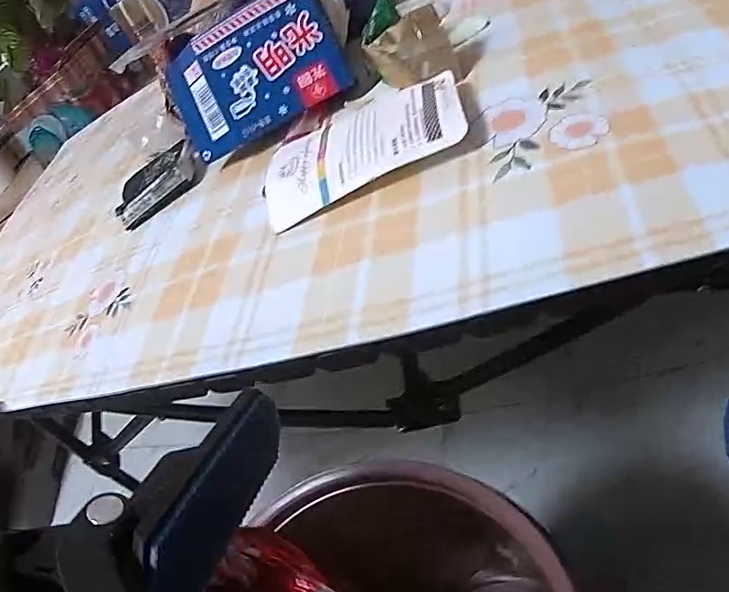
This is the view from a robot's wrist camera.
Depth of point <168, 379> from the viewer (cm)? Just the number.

24.4

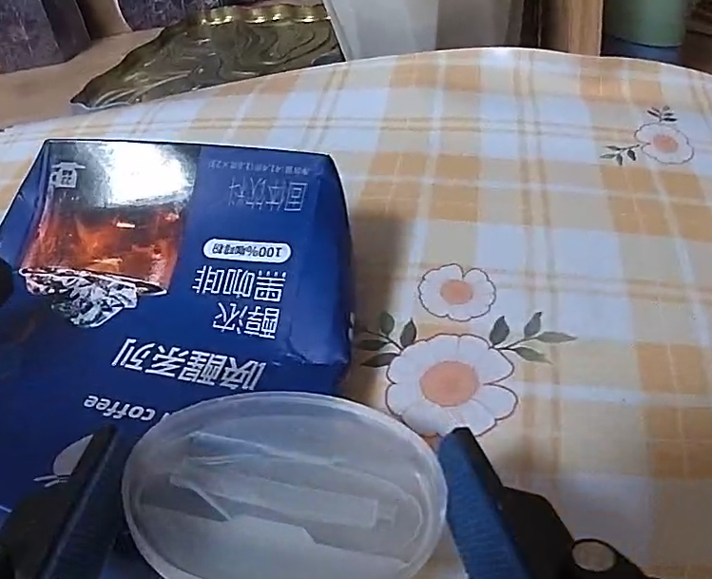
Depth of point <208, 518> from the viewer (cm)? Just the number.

11.5

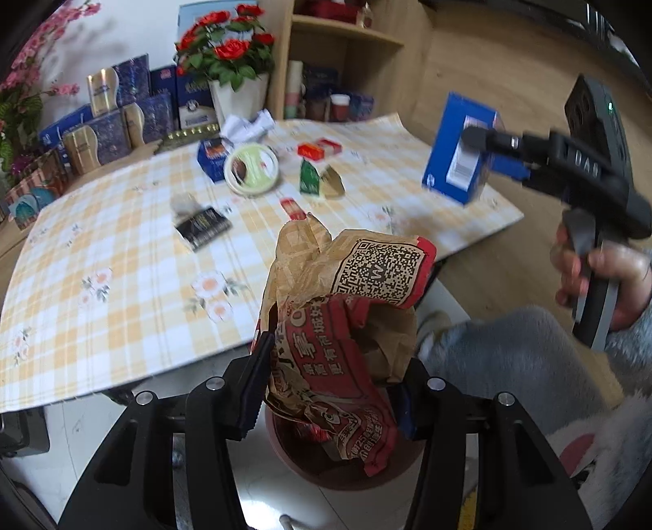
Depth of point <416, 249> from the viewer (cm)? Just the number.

7.9

